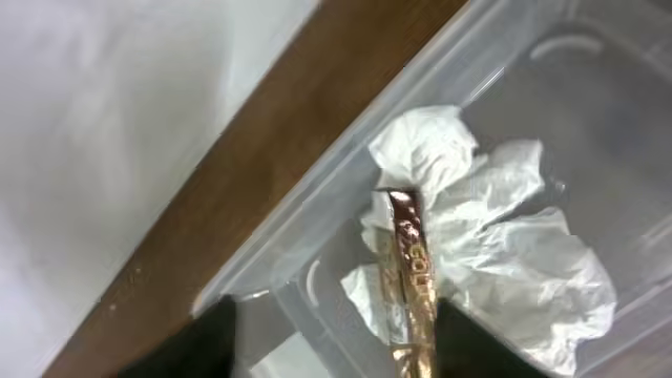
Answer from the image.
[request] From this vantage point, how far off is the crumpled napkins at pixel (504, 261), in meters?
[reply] 0.219 meters.
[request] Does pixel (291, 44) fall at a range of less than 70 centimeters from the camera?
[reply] Yes.
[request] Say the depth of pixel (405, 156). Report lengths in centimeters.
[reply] 20.4 centimeters.
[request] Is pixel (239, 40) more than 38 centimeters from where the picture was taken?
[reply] No.
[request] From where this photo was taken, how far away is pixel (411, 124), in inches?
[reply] 7.5 inches.
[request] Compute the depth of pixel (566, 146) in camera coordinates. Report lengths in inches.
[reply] 8.9 inches.
